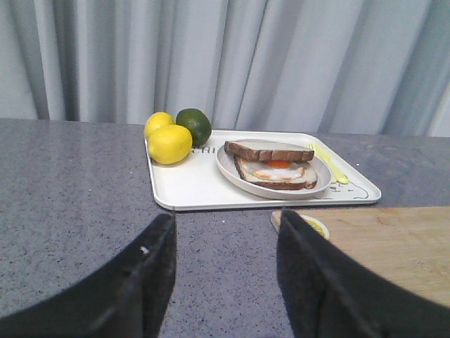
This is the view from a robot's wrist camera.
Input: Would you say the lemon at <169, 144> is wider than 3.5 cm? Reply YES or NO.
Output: YES
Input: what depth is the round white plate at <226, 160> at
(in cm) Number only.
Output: 61.9
